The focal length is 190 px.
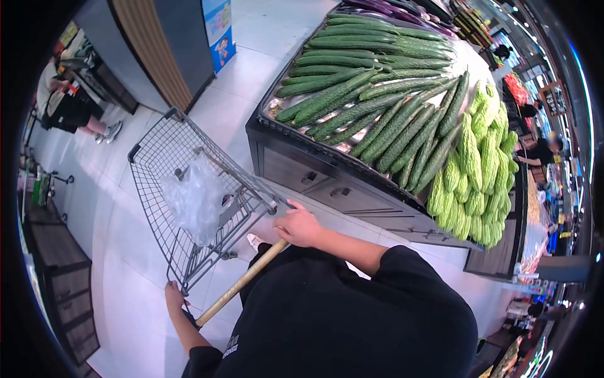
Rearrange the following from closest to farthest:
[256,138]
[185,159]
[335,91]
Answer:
[335,91] < [256,138] < [185,159]

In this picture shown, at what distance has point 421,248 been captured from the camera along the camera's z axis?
6.234 feet

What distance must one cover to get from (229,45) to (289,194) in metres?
1.52

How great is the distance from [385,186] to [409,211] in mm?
217

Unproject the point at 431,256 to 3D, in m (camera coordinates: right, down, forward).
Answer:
(1.491, 0.804, 1.985)

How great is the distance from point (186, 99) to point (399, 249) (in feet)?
5.50

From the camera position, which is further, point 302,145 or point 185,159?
point 185,159

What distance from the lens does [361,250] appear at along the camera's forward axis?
0.40m

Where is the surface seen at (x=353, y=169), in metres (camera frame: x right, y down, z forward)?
(0.151, -0.083, 0.698)

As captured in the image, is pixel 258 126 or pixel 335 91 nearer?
pixel 335 91

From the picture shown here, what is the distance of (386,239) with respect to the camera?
179.2 centimetres

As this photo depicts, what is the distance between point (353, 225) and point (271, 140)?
128.5cm

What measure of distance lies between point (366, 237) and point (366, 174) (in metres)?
1.34

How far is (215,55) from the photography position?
1.24 meters

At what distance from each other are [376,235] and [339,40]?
1.64 meters

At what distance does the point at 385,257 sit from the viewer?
374 millimetres

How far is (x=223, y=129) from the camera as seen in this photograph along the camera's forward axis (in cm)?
155.6

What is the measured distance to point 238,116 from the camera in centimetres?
162.6

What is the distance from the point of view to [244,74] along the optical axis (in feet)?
5.24

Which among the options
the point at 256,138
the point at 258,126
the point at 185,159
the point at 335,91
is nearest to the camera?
the point at 335,91

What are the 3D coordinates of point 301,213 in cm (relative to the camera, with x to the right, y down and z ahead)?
(-2.7, 5.4, 47.8)

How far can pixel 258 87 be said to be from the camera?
5.564 ft
